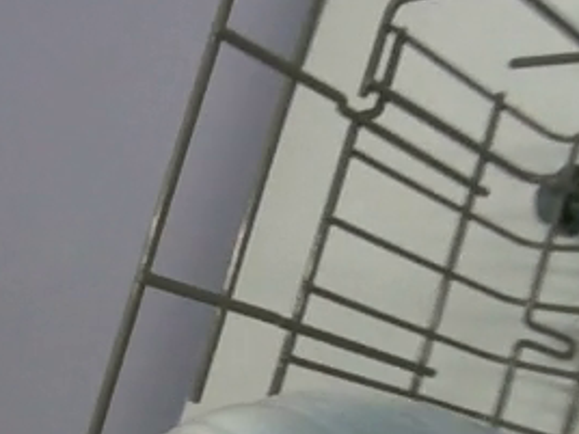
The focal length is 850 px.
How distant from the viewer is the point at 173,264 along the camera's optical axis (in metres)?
0.673

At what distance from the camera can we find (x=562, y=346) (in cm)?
46.9

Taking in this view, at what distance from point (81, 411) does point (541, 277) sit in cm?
36.2

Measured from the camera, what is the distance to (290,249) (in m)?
0.670

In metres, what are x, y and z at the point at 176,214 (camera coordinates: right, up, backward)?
(-0.090, 0.001, -0.670)

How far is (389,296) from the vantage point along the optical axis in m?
0.573

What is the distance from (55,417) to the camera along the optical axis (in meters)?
0.635

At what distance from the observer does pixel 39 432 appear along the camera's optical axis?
629 mm

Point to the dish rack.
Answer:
(474, 212)

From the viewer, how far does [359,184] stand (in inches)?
26.20

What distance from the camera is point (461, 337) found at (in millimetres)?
526

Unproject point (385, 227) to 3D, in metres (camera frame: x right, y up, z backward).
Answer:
(0.067, -0.009, -0.620)
